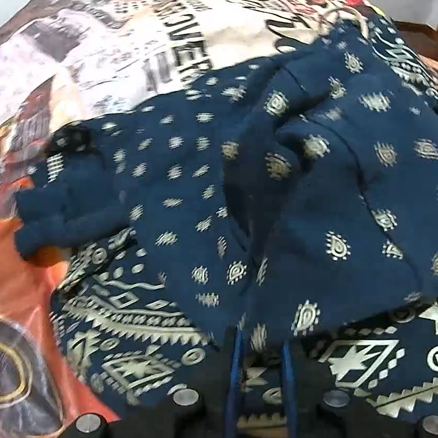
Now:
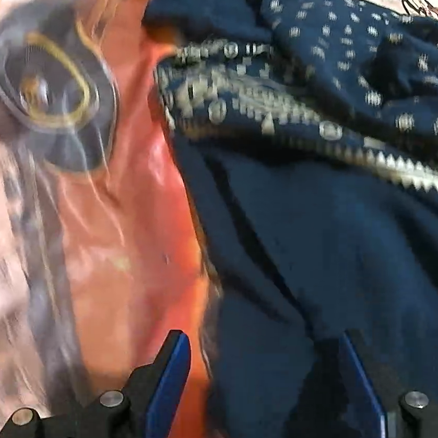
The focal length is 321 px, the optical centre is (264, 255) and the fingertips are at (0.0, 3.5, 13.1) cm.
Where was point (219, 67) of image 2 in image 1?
[98, 281]
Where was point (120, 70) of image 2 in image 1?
[30, 319]
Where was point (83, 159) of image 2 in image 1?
[45, 419]
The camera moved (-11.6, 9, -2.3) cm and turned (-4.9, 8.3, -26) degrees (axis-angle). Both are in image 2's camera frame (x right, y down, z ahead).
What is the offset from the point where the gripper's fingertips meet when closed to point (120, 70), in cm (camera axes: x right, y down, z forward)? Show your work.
Match in image 1: (30, 319)
Lens distortion: too large to triangulate
Estimated depth ≈ 21.3 cm
Right of the camera ≈ -11.9 cm
Down from the camera ≈ -15.3 cm
Offset = (right, down, depth) − fingertips = (-11.9, -15.3, 21.3) − (0.0, 3.5, 13.1) = (-11.9, -18.8, 8.2) cm
Between the fingers? no
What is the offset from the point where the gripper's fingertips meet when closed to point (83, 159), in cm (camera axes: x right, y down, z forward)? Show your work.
Match in image 1: (45, 419)
Lens distortion: too large to triangulate
Estimated depth ≈ 19.3 cm
Right of the camera ≈ -12.8 cm
Down from the camera ≈ -6.8 cm
Offset = (right, down, depth) − fingertips = (-12.8, -6.8, 19.3) − (0.0, 3.5, 13.1) = (-12.8, -10.3, 6.2) cm
Between the fingers? no
